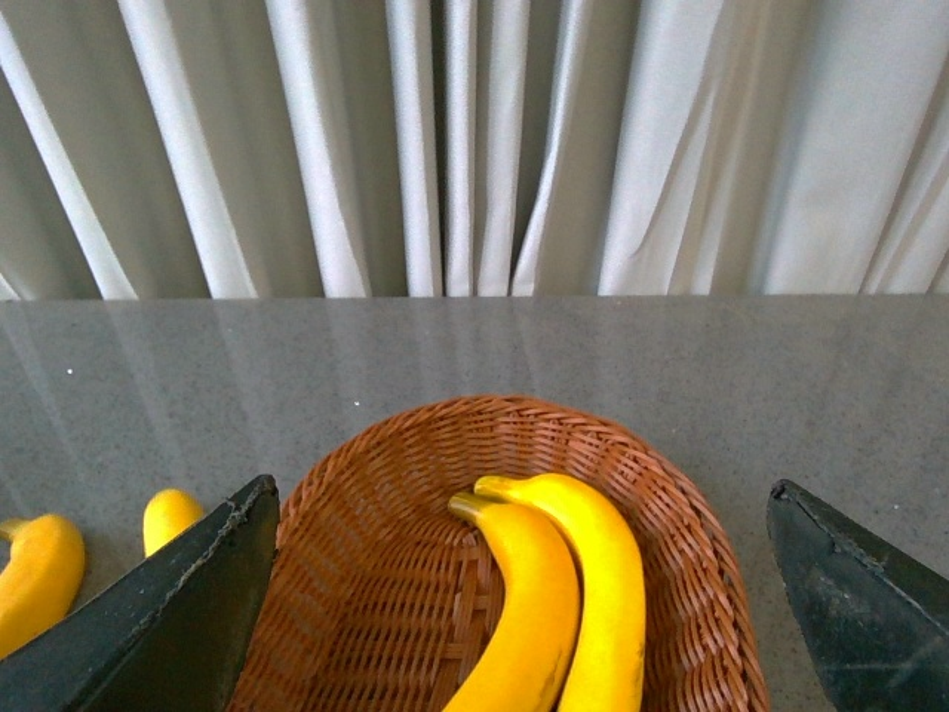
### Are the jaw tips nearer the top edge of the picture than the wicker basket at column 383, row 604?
yes

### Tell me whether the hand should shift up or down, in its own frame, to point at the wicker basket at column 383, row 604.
down

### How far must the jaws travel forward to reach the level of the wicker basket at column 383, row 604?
142 mm

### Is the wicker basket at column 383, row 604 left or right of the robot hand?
left

